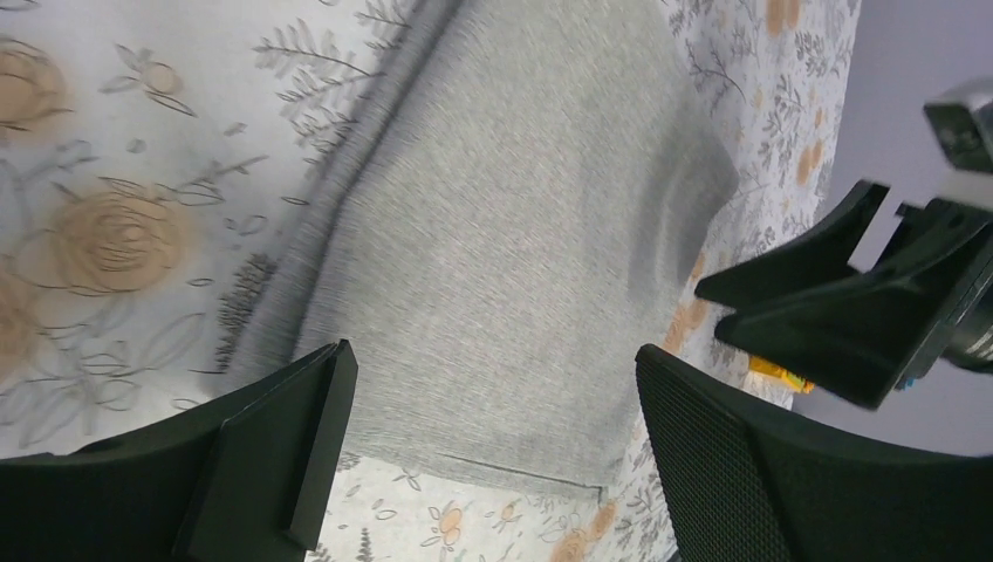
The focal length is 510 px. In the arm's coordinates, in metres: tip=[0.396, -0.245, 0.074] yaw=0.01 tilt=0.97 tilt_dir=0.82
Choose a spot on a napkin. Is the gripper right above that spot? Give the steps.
Napkin: at (515, 234)
Where the gripper would land: (381, 310)
Gap right in the image ≈ 0.073 m
Gap up in the image ≈ 0.021 m
Image right, in the arm's axes = (cos(yaw), sin(yaw)) = (cos(0.01), sin(0.01)) = (1.000, 0.010)
Image up, in the arm's axes = (-sin(yaw), cos(yaw)) = (-0.010, 1.000)
Move = gap right * image right + gap up * image up = 0.073 * (1.000, 0.010) + 0.021 * (-0.010, 1.000) = (0.073, 0.022) m
Goal = tip + move = (0.396, -0.245) + (0.073, 0.022) = (0.469, -0.223) m
Distance to move = sqrt(0.073^2 + 0.022^2) = 0.076 m
Lined up (within 0.02 m)? 0.076 >= 0.02, so no
